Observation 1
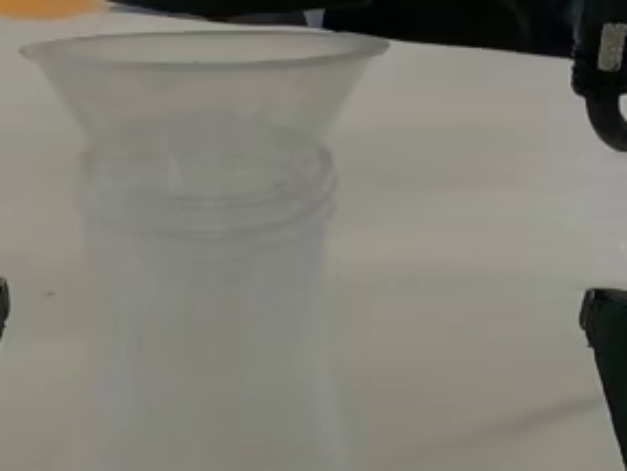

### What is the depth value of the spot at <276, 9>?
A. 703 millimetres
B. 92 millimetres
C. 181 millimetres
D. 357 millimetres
C.

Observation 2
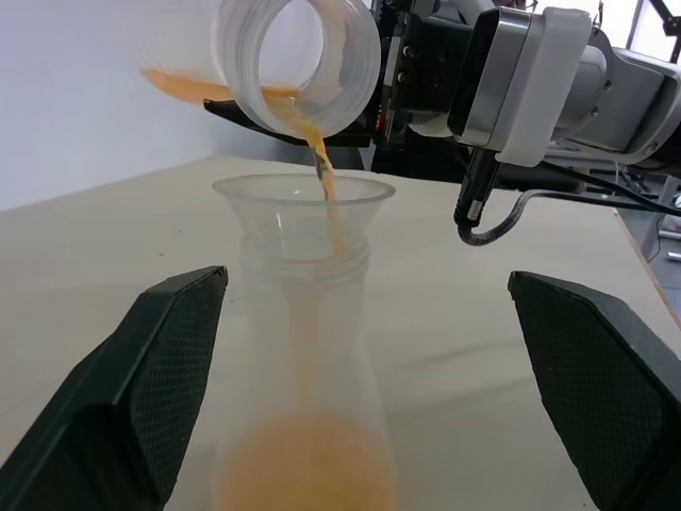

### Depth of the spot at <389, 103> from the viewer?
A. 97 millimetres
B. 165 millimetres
B.

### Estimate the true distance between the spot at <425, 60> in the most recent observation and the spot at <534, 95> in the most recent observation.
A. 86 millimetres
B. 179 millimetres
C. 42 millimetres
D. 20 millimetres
C.

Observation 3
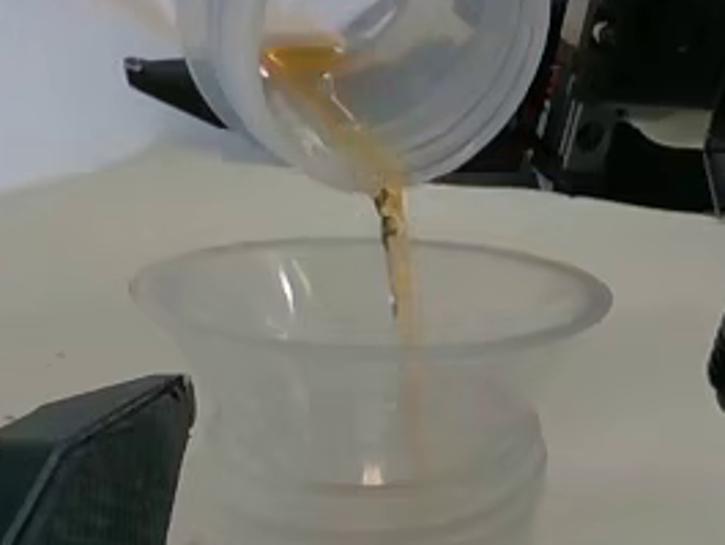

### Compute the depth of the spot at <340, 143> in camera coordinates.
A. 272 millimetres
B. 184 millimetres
B.

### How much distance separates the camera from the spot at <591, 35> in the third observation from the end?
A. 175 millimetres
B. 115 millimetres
A.

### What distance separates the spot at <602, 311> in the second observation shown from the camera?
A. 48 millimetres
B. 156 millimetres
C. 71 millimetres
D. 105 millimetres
C.

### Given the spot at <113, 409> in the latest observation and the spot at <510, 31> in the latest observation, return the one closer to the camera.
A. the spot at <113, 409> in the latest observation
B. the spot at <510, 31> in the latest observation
A.

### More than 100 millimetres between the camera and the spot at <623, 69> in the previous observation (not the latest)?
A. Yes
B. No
A.

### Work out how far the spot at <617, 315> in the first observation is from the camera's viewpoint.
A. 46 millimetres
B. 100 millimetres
B.

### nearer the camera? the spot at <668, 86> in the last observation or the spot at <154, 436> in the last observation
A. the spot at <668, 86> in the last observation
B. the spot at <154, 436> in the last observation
B.

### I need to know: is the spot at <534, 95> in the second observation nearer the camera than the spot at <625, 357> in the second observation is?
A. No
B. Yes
A.

